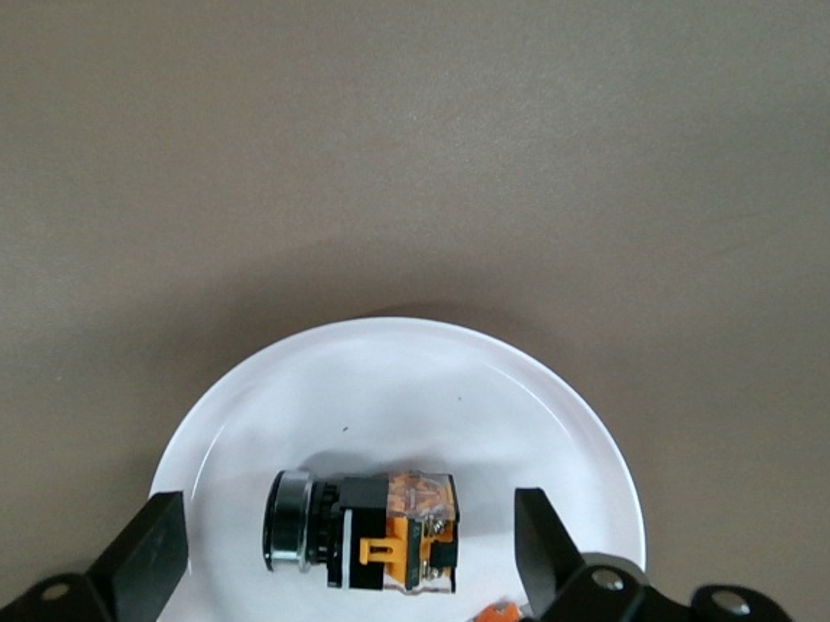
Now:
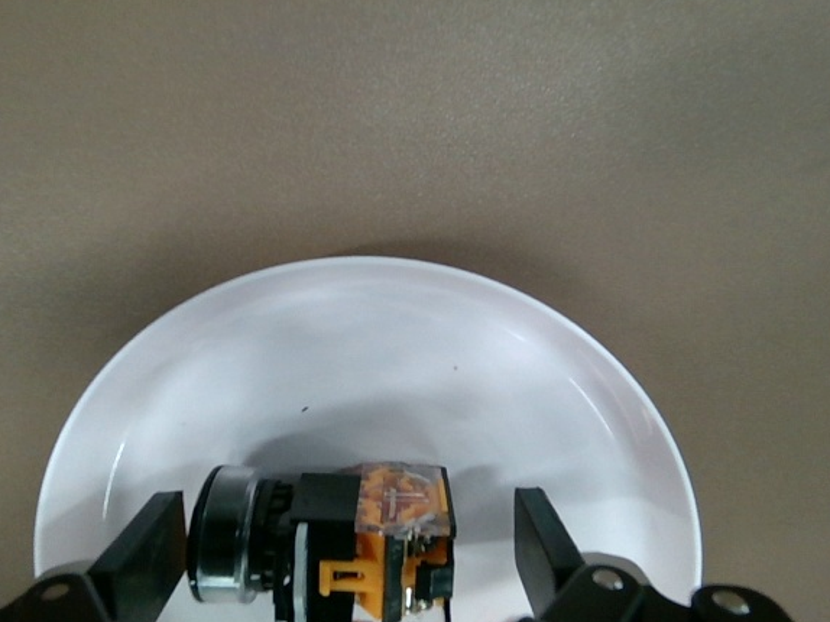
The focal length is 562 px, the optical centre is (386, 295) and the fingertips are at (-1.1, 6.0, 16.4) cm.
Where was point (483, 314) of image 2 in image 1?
[480, 358]
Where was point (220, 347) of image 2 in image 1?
[283, 382]
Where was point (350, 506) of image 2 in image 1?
[382, 499]
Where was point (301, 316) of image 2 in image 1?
[342, 359]
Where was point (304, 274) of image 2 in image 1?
[347, 329]
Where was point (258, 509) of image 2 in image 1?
[313, 502]
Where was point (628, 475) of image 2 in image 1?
[587, 475]
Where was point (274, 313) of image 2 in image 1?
[322, 357]
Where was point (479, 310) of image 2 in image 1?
[476, 355]
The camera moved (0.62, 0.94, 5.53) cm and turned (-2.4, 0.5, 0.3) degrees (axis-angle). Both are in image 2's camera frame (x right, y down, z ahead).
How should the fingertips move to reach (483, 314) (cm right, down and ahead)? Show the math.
In image 1: (480, 358)
Lens distortion: small
With the camera's turn undone = (480, 358) rotated by (2.4, -0.5, -0.3) degrees = (475, 334)
Shift in y = 334 - 314 = 20 px
Pixels from centre = 334 - 295 = 39 px
Depth = (focal length × move down - pixels from centre × move ahead) / shift = (562 × 0.94 - 39 × 5.53) / 20 = (528.28 - 215.67) / 20 = 312.61 / 20 = 15.6 cm
Right of the camera = (x - centre x) × depth / focal length = (483 - 386) × 15.6 / 562 = 2.7 cm
Down from the camera = (y - centre y) × depth / focal length = (314 - 295) × 15.6 / 562 = 0.5 cm
Offset = (right, down, depth) - fingertips = (2.7, 0.5, 15.6) - (-1.1, 6.0, 16.4) = (3.8, -5.5, -0.8) cm
Between the fingers? no
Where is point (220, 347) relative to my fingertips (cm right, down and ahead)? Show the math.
In image 1: (283, 382)
Lens distortion: small
With the camera's turn undone = (283, 382) rotated by (2.4, -0.5, -0.3) degrees = (279, 359)
Shift in x = 279 - 220 = 59 px
Pixels from centre = 279 - 386 = -107 px
Depth = (focal length × move right - pixels from centre × move ahead) / shift = (562 × 0.62 - (-107) × 5.53) / 59 = (348.44 - (-591.71)) / 59 = 940.15 / 59 = 15.9 cm
Right of the camera = (x - centre x) × depth / focal length = (220 - 386) × 15.9 / 562 = -4.7 cm
Down from the camera = (y - centre y) × depth / focal length = (347 - 295) × 15.9 / 562 = 1.5 cm
Offset = (right, down, depth) - fingertips = (-4.7, 1.5, 15.9) - (-1.1, 6.0, 16.4) = (-3.6, -4.5, -0.5) cm
Between the fingers? no
